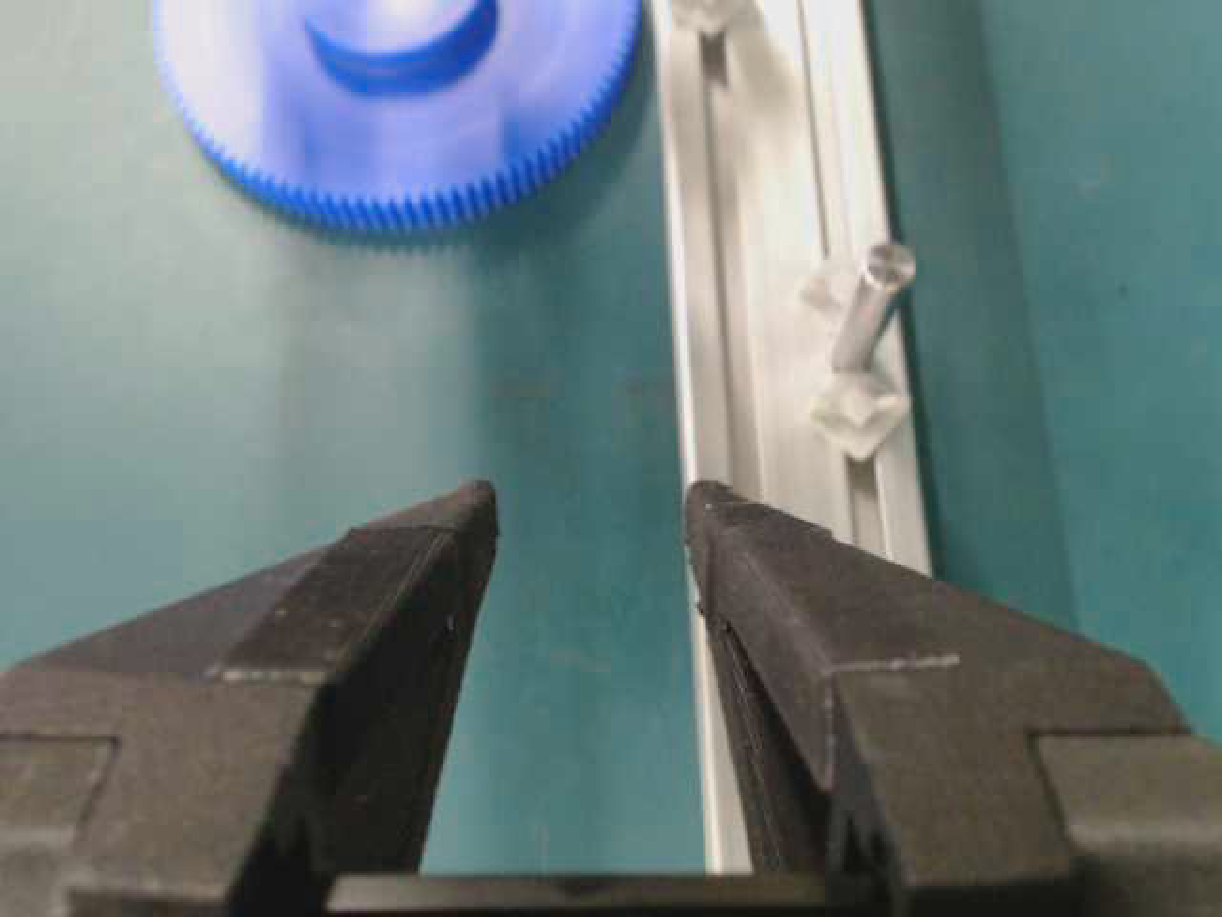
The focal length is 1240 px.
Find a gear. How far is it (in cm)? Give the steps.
Position in the image: (392, 106)
Opposite edges: (182, 116), (608, 116)
Span in pixels = 608 − 182 = 426 px
True span ≈ 13.1 cm
Depth = focal length × true span / span in pixels = 1240 × 13.1 / 426 = 38.1 cm
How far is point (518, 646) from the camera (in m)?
0.329
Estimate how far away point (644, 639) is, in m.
0.329
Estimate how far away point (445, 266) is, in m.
0.365
